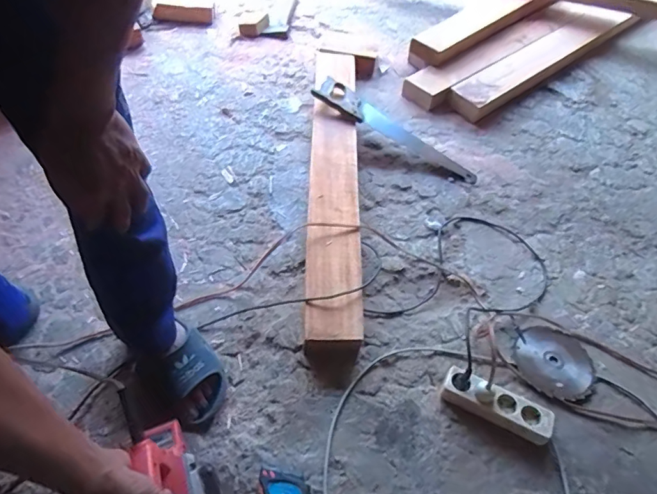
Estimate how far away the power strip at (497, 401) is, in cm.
86.8
